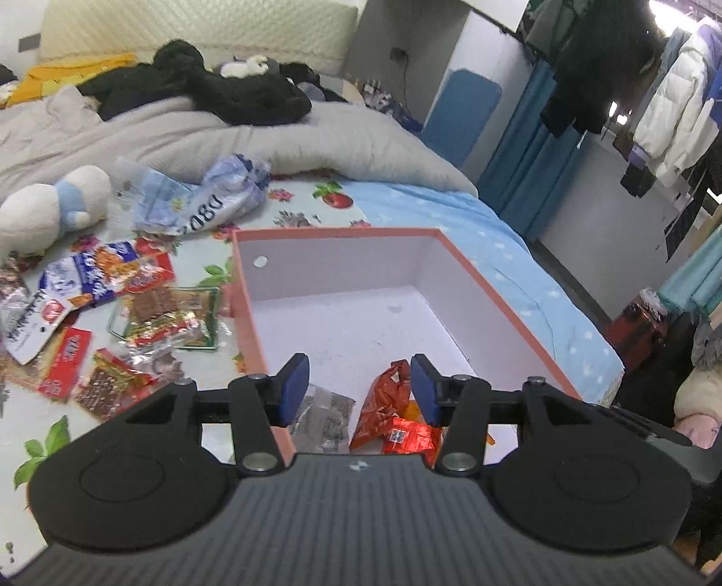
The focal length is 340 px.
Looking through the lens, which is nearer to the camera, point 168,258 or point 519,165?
point 168,258

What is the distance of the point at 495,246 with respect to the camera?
2.611ft

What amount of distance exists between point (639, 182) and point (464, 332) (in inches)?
56.70

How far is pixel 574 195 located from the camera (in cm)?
192.0

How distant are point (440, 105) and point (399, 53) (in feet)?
1.694

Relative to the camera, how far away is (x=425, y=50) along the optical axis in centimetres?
166.6

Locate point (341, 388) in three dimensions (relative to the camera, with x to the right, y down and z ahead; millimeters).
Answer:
(-23, 124, 388)

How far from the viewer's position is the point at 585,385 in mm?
515

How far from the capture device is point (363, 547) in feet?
0.130

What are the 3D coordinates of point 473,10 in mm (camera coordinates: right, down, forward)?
(617, -1503, 1322)

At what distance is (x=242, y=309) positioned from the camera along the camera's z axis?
324 mm

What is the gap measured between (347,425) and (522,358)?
0.749ft

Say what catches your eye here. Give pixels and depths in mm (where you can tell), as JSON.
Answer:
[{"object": "salmon-edged box", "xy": [334, 231], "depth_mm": 431}, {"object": "plush toy", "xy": [49, 208]}, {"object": "grey duvet", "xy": [225, 135], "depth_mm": 629}, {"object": "crumpled blue-white bag", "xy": [203, 202], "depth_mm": 489}]

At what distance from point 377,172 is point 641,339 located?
1.432 meters

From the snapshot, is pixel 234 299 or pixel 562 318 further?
pixel 562 318

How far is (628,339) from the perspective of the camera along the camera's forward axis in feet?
4.002

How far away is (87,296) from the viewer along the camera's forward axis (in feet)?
1.137

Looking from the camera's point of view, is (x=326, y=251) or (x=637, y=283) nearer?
(x=326, y=251)
